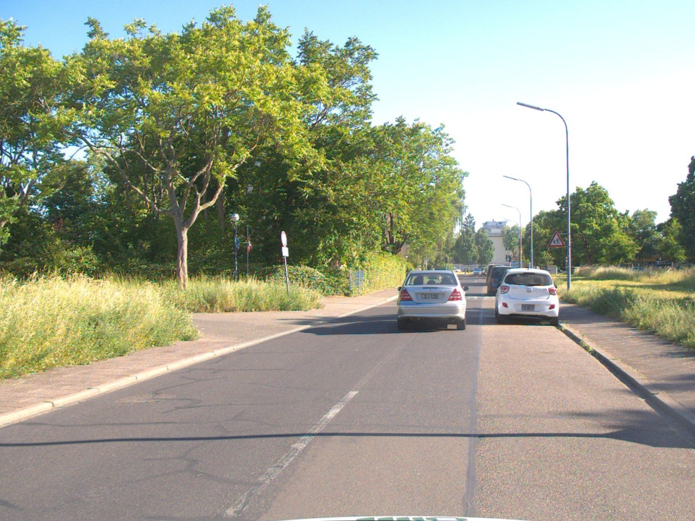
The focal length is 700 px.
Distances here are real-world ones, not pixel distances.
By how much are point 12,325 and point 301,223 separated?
75.2 feet

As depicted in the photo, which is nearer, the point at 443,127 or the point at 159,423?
the point at 159,423

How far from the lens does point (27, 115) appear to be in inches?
1143

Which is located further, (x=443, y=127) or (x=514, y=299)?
(x=443, y=127)

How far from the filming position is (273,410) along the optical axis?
785 cm

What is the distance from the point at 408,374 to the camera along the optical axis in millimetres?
10140

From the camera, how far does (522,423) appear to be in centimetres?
687

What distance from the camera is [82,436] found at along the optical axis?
707 cm

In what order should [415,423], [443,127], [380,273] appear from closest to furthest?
[415,423] → [380,273] → [443,127]

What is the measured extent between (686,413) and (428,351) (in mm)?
6159

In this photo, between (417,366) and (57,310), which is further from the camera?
(57,310)

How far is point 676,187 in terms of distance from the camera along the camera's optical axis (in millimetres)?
70246

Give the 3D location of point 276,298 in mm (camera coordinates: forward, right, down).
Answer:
(26976, -2735, 1405)

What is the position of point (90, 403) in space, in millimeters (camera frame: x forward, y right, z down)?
(8917, -3209, 1705)

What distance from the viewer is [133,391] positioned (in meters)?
9.60

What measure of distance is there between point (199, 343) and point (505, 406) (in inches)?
375

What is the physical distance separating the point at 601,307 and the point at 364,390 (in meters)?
15.5

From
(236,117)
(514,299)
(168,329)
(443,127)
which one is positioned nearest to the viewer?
(168,329)

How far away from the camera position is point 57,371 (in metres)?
11.0

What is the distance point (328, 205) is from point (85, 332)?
21394 mm

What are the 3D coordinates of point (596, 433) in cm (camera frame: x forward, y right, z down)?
(642, 231, 153)

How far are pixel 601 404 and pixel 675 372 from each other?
254 centimetres

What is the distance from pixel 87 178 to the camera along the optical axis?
7183cm
